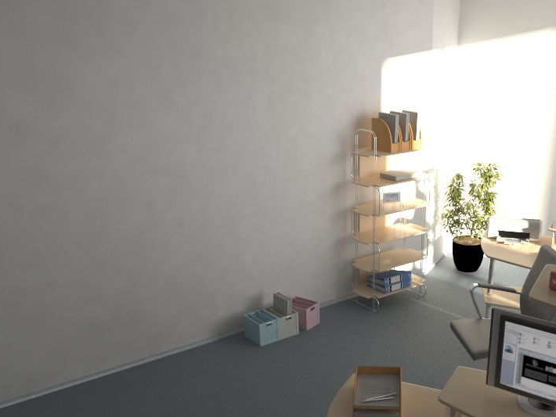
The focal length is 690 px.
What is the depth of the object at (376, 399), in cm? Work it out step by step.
Edges: (362, 400), (394, 396)
Physical span: about 15.1 cm
Span in the image = sqrt((394 - 362)^2 + (400 - 396)^2) = 32 px
Distance = focal length * physical span / span in the image = 690 * 15.1 / 32 = 325.6 cm
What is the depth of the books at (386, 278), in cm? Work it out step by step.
Edges: (367, 277), (411, 278)
Physical span: about 39.8 cm
Span in the image = sqrt((411 - 367)^2 + (278 - 277)^2) = 44 px
Distance = focal length * physical span / span in the image = 690 * 39.8 / 44 = 624.1 cm
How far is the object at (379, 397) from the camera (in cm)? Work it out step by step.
Edges: (363, 401), (396, 393)
Physical span: about 15.9 cm
Span in the image = sqrt((396 - 363)^2 + (401 - 393)^2) = 34 px
Distance = focal length * physical span / span in the image = 690 * 15.9 / 34 = 322.7 cm
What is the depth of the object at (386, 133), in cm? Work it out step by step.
Edges: (381, 119), (387, 152)
Physical span: about 28.5 cm
Span in the image = sqrt((387 - 381)^2 + (152 - 119)^2) = 34 px
Distance = focal length * physical span / span in the image = 690 * 28.5 / 34 = 578.4 cm
